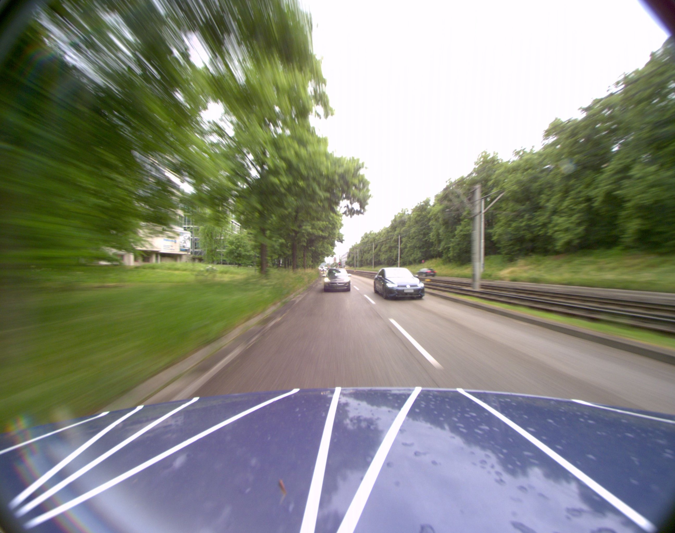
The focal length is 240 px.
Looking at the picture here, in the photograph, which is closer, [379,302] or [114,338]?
[114,338]

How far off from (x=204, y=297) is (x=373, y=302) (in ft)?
21.8

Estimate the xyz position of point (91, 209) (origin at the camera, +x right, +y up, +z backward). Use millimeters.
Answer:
(-4959, 1185, -4741)

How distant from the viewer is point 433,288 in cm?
1598

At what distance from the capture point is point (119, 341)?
2811 mm

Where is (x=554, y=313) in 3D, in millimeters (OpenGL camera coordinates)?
(7852, -1637, -8644)

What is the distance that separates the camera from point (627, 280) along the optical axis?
16639mm

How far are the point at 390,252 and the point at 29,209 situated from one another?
8025 cm

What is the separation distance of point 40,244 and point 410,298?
458 inches

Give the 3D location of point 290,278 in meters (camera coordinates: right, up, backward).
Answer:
(-2.46, -0.45, -12.09)

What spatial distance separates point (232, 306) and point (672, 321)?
12454 mm

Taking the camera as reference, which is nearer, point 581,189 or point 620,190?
point 620,190

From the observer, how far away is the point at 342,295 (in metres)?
13.5

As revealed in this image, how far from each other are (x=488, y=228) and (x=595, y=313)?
107 ft

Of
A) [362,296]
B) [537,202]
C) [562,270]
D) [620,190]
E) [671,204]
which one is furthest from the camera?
[537,202]

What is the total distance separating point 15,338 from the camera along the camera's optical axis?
258 cm

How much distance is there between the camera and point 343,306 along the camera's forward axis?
10.0 metres

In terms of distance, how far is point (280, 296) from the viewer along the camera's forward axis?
9.60m

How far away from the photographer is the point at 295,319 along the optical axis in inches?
307

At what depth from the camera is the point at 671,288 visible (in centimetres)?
1443

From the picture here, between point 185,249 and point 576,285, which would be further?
point 185,249

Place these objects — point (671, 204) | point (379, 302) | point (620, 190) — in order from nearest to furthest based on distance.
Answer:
point (379, 302) < point (671, 204) < point (620, 190)

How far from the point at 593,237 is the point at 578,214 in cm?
255
